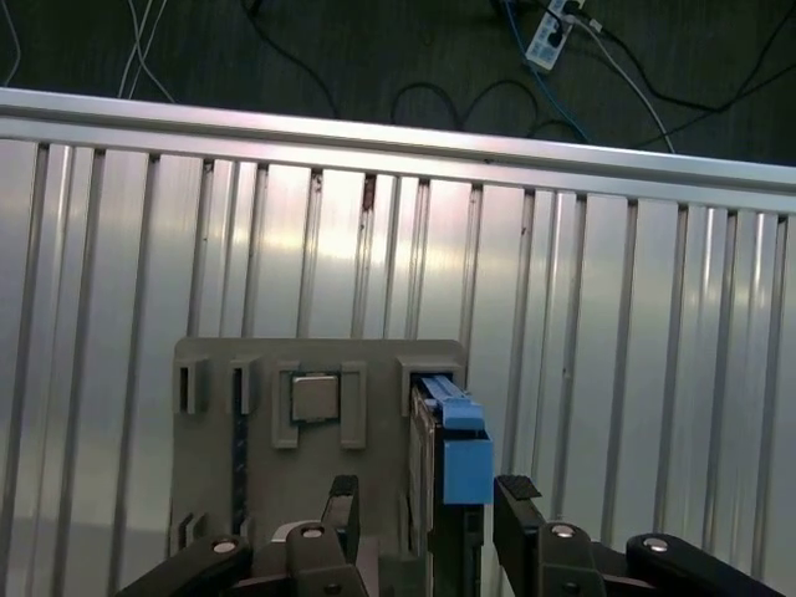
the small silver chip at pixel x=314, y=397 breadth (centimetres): 3.2
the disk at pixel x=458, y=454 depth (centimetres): 20.4
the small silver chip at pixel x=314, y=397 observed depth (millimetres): 343
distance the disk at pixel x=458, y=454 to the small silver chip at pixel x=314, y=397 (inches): 6.4
